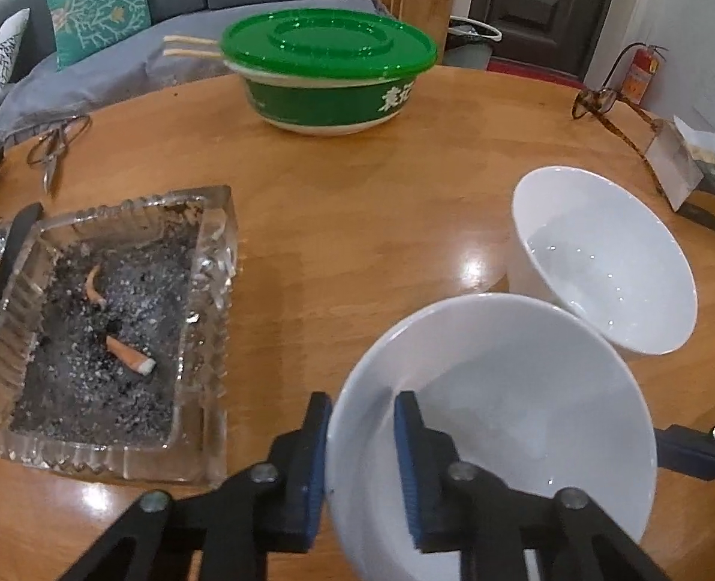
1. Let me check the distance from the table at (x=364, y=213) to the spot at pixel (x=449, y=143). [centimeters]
11.9 cm
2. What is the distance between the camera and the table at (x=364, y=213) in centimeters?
23.3 cm
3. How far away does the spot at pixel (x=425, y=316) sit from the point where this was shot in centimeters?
12.3 cm
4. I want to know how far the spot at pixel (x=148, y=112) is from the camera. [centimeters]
32.1 cm
